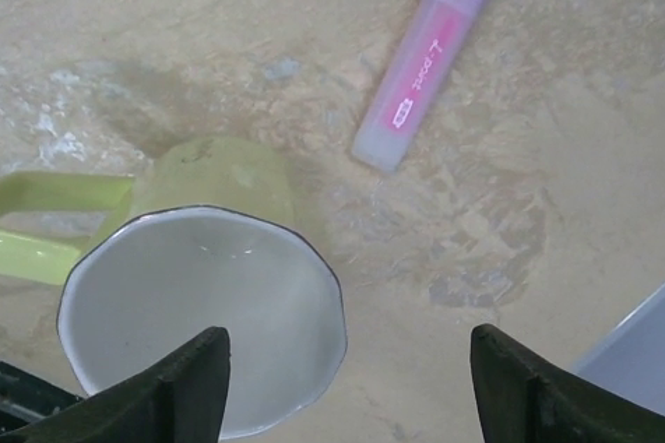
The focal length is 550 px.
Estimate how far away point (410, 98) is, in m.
0.234
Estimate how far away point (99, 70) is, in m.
0.225
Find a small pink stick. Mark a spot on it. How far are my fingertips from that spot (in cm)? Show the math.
Where the fingertips would meet: at (348, 334), depth ≈ 15.0 cm
Small pink stick: at (435, 52), depth ≈ 22.5 cm
Ahead = object depth − fingertip depth = 22.5 − 15.0 = 7.5 cm
Right of the fingertips ≈ 3.5 cm
Down from the fingertips ≈ -10.8 cm
Total distance = √(ahead² + right² + down²) = √(7.5² + 3.5² + (-10.8)²) = 13.6 cm
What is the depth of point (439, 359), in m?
0.327
